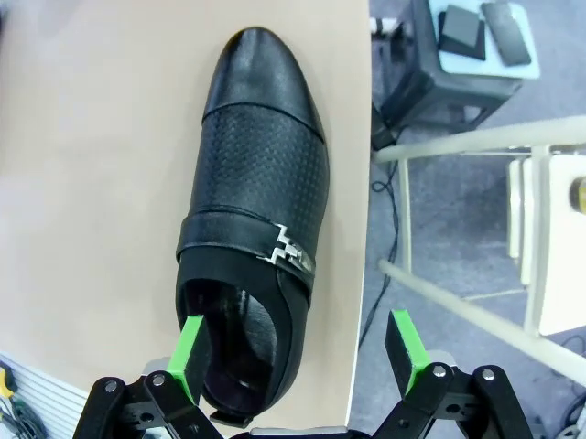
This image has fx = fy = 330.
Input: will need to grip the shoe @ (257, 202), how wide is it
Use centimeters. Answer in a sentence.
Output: A grasp on the shoe @ (257, 202) requires a jaw opening of about 8.5 centimeters.
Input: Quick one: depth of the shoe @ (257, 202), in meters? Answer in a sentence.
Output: The distance between the lens and the shoe @ (257, 202) is 0.189 meters.
